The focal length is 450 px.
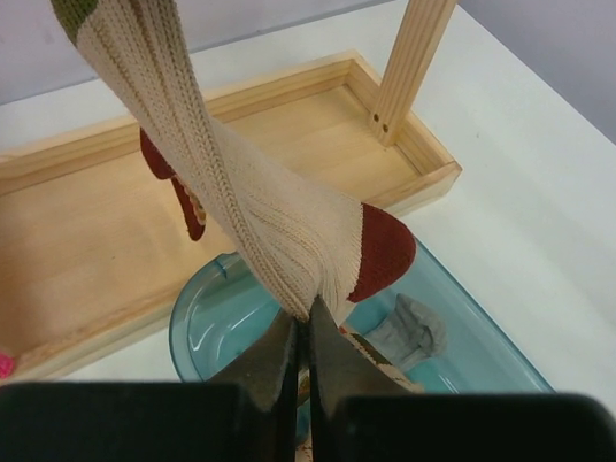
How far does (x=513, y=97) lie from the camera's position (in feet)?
2.33

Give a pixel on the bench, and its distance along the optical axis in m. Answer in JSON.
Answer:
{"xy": [530, 178], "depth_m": 0.620}

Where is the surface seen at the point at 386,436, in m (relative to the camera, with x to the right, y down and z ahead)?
(0.006, 0.015, 0.032)

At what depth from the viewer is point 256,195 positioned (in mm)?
142

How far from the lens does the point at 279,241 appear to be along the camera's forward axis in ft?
0.45

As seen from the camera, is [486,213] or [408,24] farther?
[486,213]

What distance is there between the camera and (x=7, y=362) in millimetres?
348

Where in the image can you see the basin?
(202,317)

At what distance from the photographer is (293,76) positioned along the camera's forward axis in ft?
1.96

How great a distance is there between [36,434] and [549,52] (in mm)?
909

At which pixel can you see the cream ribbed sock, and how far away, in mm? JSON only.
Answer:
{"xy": [267, 201], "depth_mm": 144}

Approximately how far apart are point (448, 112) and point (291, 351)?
2.096ft

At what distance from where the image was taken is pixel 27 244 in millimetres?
463

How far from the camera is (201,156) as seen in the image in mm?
108

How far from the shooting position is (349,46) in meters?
0.72

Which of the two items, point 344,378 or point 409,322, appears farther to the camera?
point 409,322

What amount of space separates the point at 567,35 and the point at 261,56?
0.49 metres

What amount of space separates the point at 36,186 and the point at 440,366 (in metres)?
0.48

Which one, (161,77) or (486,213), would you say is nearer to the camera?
(161,77)

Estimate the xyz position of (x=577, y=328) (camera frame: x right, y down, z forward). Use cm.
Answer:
(30.8, 11.1, 50.8)
